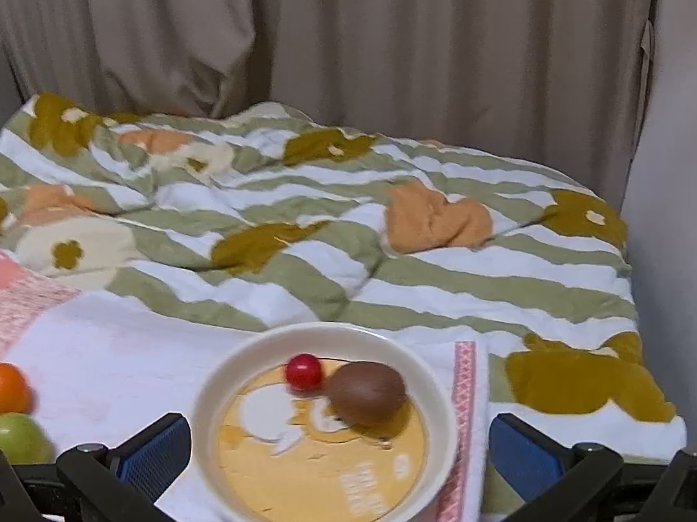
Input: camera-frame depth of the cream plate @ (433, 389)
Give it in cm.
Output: Around 36.7 centimetres.
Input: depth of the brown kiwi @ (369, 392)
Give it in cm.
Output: Around 35.2 centimetres.
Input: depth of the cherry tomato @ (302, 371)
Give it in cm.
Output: Around 38.6 centimetres.
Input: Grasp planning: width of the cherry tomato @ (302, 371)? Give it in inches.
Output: 1.3 inches
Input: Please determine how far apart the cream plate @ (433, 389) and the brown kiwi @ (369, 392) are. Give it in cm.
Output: Straight line: 5.4 centimetres.
